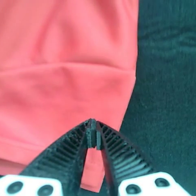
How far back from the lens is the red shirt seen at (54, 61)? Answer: 6.1 in.
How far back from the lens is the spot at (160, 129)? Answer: 6.9 in.
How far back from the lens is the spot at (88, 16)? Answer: 6.1 in.
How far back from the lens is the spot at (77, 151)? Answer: 3.9 in.
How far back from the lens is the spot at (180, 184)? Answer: 7.2 in.
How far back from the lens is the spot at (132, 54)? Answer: 6.3 in.
